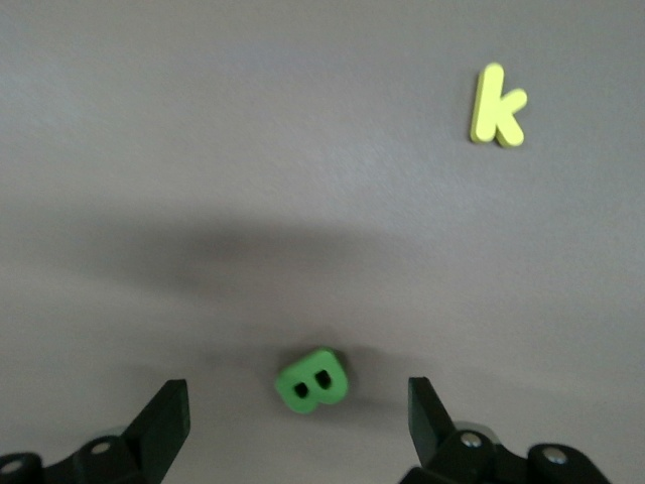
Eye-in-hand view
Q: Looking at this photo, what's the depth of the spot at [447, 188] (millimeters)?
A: 182
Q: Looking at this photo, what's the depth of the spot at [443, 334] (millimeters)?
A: 187
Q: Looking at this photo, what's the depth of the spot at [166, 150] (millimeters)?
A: 180
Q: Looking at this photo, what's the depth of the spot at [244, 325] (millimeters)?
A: 186
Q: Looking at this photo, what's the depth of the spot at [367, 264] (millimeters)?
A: 184
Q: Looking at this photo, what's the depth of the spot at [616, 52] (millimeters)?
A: 178
